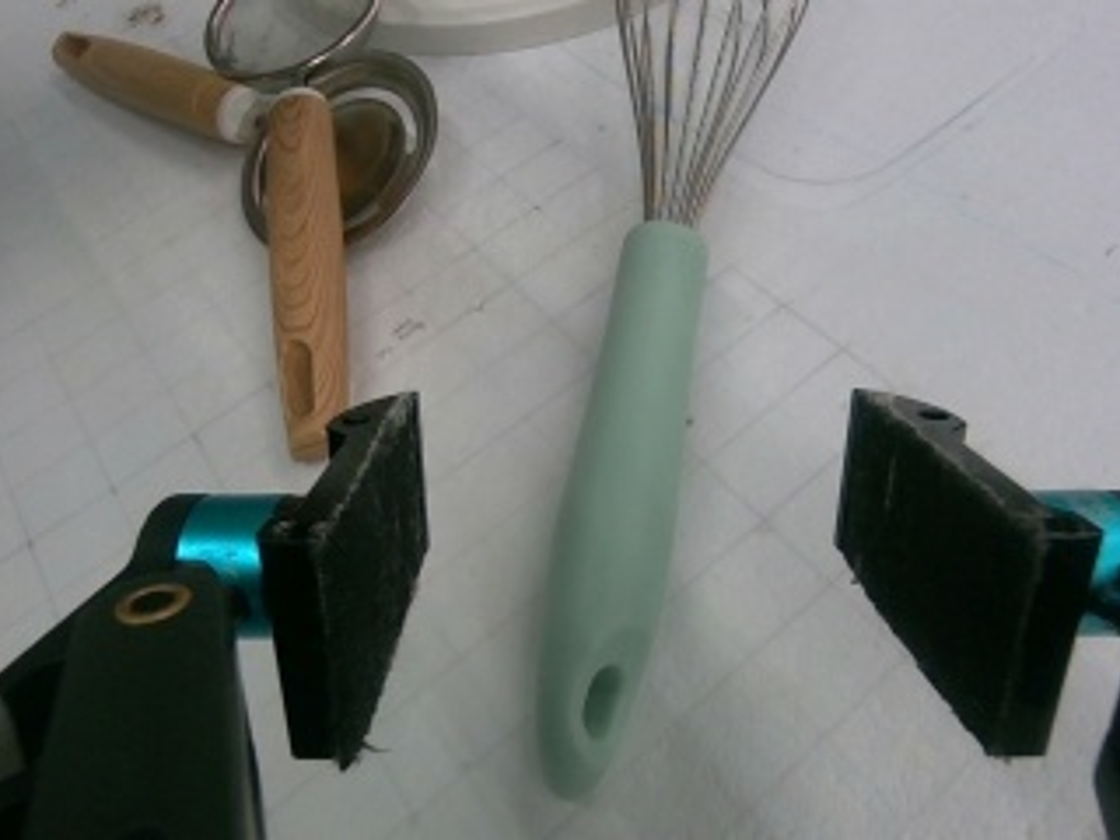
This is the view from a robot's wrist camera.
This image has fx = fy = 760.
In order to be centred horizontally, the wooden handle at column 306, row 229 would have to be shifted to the right.
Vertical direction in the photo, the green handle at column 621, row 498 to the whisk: up.
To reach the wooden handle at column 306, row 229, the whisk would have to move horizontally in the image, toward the left.
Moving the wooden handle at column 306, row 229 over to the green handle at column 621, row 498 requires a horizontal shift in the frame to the right.
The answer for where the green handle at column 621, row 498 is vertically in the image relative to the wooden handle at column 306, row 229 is down.
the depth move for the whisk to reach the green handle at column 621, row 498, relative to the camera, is closer
